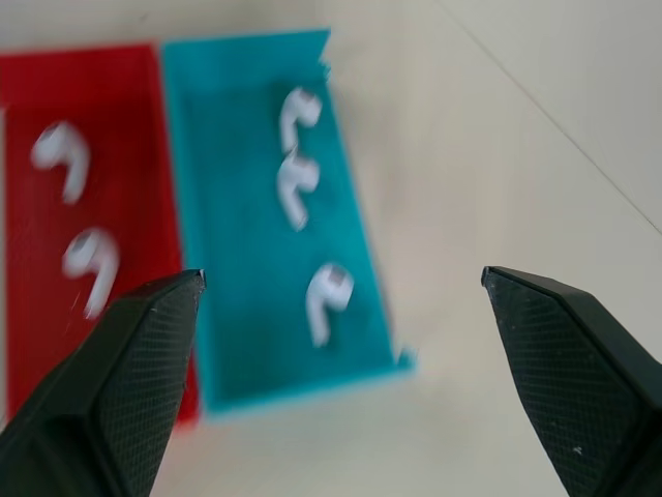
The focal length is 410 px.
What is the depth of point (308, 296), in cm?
19.9
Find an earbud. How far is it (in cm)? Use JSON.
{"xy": [60, 144], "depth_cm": 20.5}
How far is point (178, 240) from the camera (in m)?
0.20
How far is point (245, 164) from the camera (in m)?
0.22
